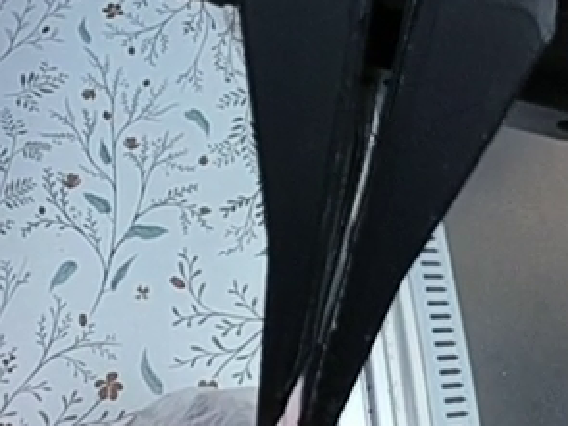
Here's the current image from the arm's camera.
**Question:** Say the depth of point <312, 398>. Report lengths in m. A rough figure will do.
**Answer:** It's roughly 0.10 meters from the lens.

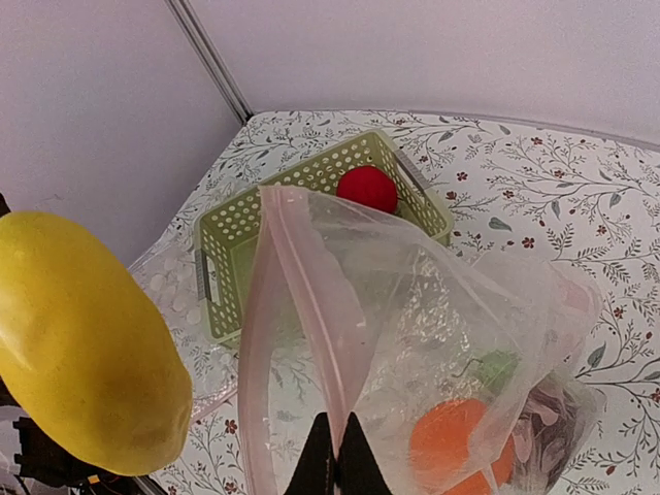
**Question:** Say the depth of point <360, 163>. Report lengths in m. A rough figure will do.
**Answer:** It's roughly 0.50 meters from the lens.

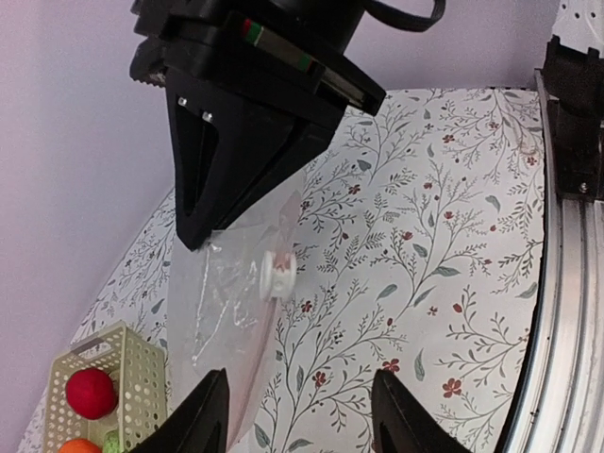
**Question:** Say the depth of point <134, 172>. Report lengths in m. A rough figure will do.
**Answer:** It's roughly 0.65 meters from the lens.

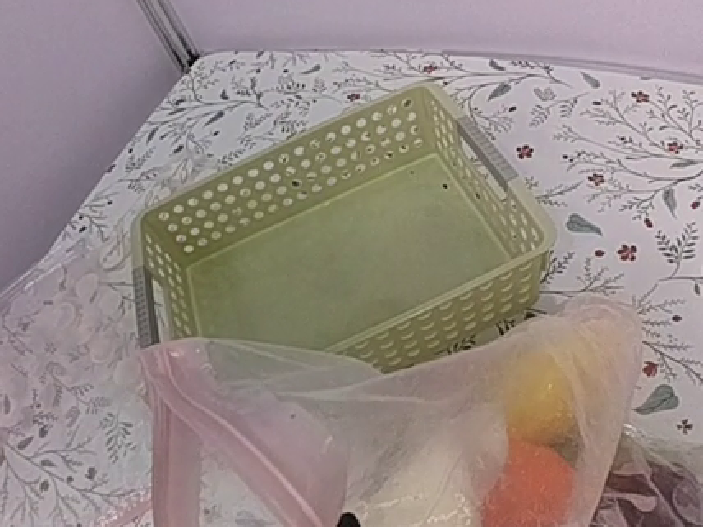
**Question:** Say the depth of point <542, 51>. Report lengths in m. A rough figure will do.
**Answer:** It's roughly 0.58 meters from the lens.

